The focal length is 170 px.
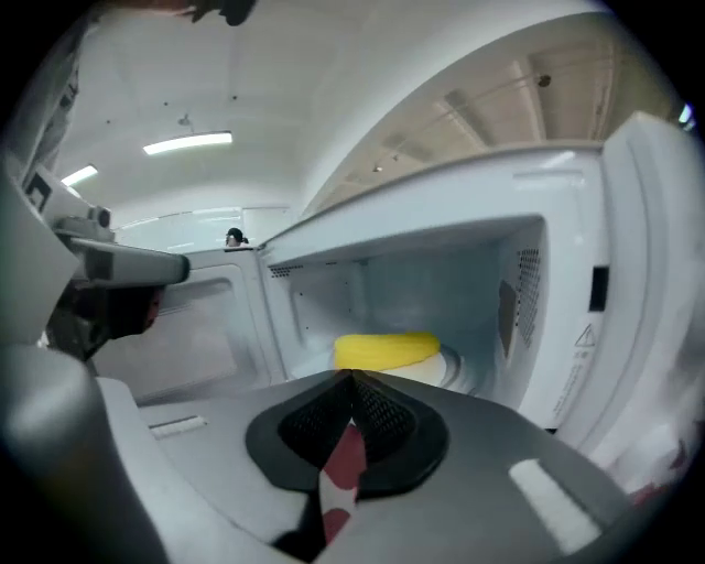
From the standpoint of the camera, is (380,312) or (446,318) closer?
(446,318)

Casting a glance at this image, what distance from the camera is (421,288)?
34.0 centimetres

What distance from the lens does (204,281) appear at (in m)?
0.170

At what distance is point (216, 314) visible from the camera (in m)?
0.187

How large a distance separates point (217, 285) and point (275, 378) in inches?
6.64

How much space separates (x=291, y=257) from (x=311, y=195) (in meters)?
2.735

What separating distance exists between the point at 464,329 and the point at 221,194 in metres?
3.597

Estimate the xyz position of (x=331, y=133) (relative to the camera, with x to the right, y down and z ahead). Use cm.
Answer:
(-26.0, -184.7, 158.6)

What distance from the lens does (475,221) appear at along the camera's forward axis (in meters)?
0.072

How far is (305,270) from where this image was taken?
0.905 feet

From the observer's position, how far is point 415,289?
350mm

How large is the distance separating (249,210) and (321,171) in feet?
5.069

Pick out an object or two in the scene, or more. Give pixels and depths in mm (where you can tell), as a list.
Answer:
- corn (386, 350)
- white turntable plate (451, 368): 208 mm

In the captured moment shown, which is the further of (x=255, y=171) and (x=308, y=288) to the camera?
(x=255, y=171)

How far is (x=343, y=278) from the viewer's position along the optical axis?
14.27 inches

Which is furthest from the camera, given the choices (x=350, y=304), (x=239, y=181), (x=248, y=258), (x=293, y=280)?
(x=239, y=181)

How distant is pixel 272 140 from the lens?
87.08 inches

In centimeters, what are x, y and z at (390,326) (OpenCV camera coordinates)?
(9.5, 10.2, 40.5)
